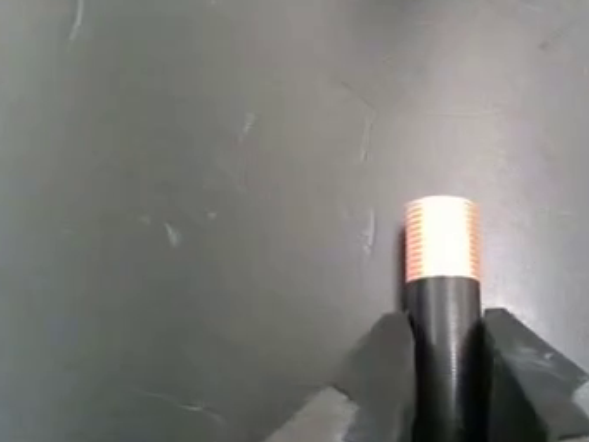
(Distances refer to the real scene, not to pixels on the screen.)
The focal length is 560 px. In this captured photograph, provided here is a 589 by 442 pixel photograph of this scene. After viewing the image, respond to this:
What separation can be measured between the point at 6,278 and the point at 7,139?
0.025 metres

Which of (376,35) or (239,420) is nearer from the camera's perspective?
(239,420)

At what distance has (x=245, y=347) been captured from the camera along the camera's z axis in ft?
0.298

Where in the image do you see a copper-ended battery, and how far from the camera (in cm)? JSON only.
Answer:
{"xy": [442, 326], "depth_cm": 8.5}

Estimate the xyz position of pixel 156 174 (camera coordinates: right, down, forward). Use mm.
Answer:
(-24, -8, 103)

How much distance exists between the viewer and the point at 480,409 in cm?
8.0

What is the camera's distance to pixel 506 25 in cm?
10.9

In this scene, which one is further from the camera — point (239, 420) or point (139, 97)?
point (139, 97)

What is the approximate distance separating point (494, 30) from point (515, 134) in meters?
0.023

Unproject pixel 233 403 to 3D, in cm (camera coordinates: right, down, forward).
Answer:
(-0.9, 2.8, 8.8)

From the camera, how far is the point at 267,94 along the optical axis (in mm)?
107

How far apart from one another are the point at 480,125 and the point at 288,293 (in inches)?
1.86

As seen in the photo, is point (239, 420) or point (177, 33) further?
point (177, 33)

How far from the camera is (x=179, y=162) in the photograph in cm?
10.3

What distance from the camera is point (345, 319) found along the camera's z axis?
91 millimetres

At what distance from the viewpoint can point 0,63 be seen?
0.112 m

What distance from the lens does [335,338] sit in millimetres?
90

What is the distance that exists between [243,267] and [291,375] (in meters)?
0.019
